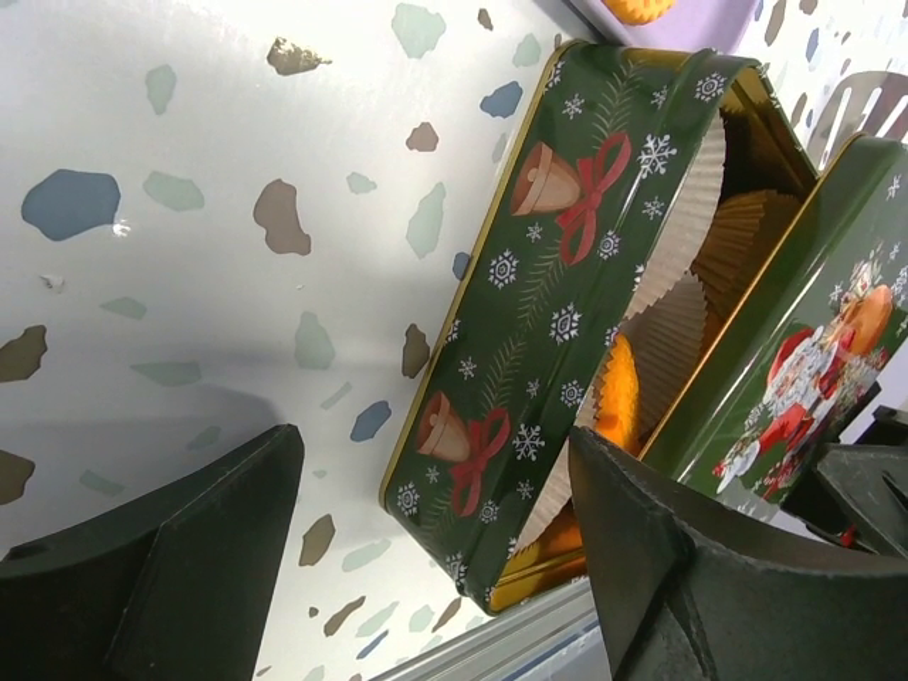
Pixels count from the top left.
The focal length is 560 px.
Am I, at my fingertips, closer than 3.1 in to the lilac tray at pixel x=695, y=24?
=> No
